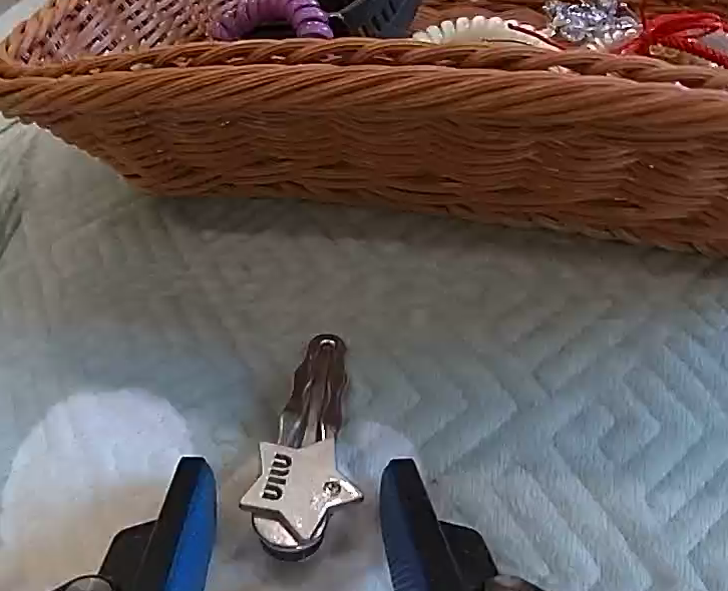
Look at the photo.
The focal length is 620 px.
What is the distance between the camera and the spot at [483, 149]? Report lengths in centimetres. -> ~13.4 cm.
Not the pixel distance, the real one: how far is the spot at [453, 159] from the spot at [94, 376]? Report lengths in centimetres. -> ~10.6 cm.
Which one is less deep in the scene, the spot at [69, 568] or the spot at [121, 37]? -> The spot at [69, 568].
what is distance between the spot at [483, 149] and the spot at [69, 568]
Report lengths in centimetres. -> ~13.1 cm.
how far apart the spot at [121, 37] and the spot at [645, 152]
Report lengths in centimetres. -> ~18.1 cm.
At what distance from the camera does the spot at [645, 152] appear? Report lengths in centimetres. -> ~11.8 cm.
